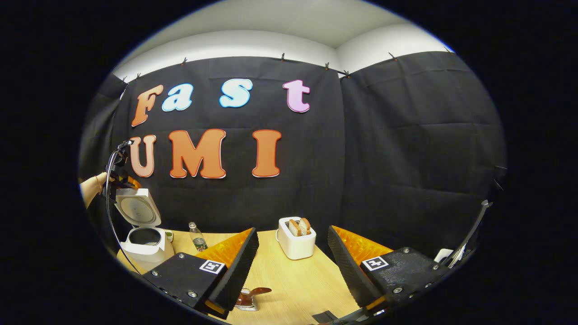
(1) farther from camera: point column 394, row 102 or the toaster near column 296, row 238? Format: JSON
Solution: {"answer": "point column 394, row 102"}
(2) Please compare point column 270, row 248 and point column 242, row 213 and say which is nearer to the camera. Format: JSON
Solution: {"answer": "point column 270, row 248"}
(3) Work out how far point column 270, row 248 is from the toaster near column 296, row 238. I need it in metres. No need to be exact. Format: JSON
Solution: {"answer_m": 0.23}
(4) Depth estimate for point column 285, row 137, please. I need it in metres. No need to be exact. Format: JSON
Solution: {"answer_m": 0.86}
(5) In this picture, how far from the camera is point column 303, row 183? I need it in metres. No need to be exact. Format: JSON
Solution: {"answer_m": 0.92}
